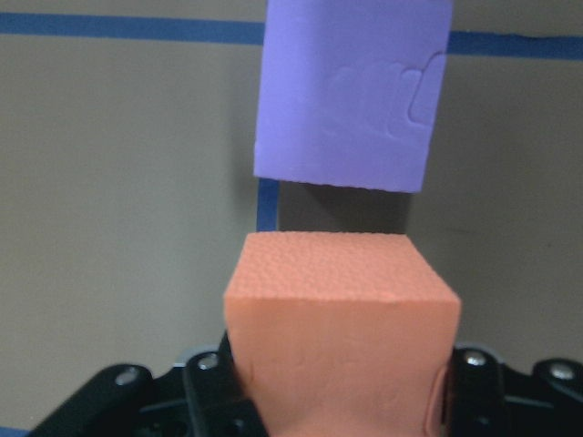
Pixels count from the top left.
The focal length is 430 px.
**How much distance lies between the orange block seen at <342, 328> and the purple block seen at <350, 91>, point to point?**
About 7.3 cm

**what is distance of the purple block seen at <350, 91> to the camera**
About 13.3 cm

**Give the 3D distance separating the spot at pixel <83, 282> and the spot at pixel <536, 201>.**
About 23.2 cm

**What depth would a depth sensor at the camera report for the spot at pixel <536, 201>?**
About 19.6 cm

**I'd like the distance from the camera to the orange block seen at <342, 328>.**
About 10.3 cm

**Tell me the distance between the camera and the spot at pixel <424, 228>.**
About 20.4 cm

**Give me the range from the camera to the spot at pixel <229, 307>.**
About 10.4 cm

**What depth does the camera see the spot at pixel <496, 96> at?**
About 18.7 cm

